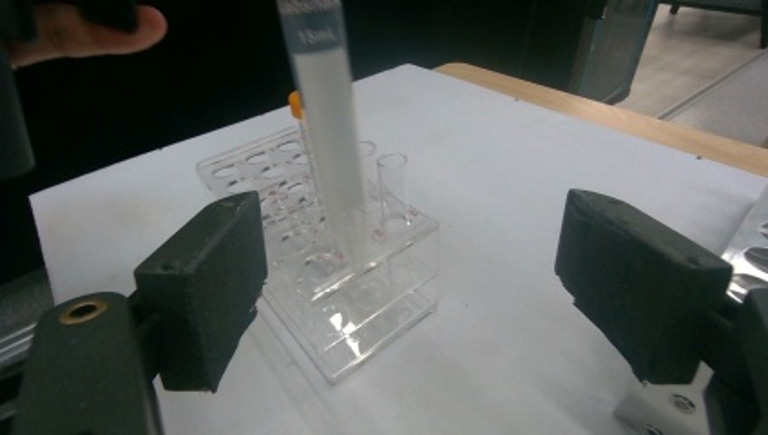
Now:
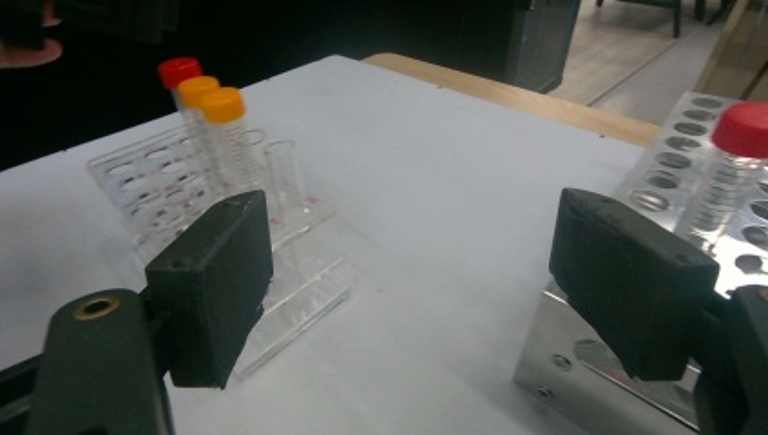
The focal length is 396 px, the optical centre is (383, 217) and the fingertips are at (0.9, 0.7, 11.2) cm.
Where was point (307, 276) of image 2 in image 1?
[401, 288]
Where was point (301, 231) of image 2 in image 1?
[405, 244]
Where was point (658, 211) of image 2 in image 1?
out of view
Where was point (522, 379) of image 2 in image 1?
[626, 415]
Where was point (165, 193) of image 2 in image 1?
[269, 197]
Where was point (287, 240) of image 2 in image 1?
[391, 252]
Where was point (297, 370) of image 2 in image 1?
[388, 381]
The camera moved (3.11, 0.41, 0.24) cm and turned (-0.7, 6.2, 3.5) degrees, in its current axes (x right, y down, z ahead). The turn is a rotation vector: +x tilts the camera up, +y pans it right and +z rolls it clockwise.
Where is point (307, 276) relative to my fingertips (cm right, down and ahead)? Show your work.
Same point in image 1: (401, 288)
Lens distortion: small
With the camera's turn undone = (401, 288) rotated by (0.7, -6.2, -3.5) degrees = (362, 283)
Disparity in x = 362 - 307 = 55 px
Pixels from centre = 362 - 383 = -21 px
Depth = (focal length * move right - pixels from centre * move ahead) / disparity = (396 * 3.11 - (-21) * 0.24) / 55 = (1231.56 - (-5.04)) / 55 = 1236.6 / 55 = 22.5 cm
Right of the camera = (x - centre x) * depth / focal length = (307 - 383) * 22.5 / 396 = -4.3 cm
Down from the camera = (y - centre y) * depth / focal length = (276 - 217) * 22.5 / 396 = 3.4 cm
From the fingertips = (right, down, depth) - fingertips = (-4.3, 3.4, 22.5) - (0.9, 0.7, 11.2) = (-5.2, 2.7, 11.3) cm
Between the fingers? no
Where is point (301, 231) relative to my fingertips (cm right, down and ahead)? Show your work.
Same point in image 1: (405, 244)
Lens distortion: small
With the camera's turn undone = (405, 244) rotated by (0.7, -6.2, -3.5) degrees = (364, 239)
Disparity in x = 364 - 301 = 63 px
Pixels from centre = 364 - 383 = -19 px
Depth = (focal length * move right - pixels from centre * move ahead) / disparity = (396 * 3.11 - (-19) * 0.24) / 63 = (1231.56 - (-4.56)) / 63 = 1236.12 / 63 = 19.6 cm
Right of the camera = (x - centre x) * depth / focal length = (301 - 383) * 19.6 / 396 = -4.1 cm
Down from the camera = (y - centre y) * depth / focal length = (231 - 217) * 19.6 / 396 = 0.7 cm
From the fingertips = (right, down, depth) - fingertips = (-4.1, 0.7, 19.6) - (0.9, 0.7, 11.2) = (-5.0, 0.0, 8.4) cm
Between the fingers? no
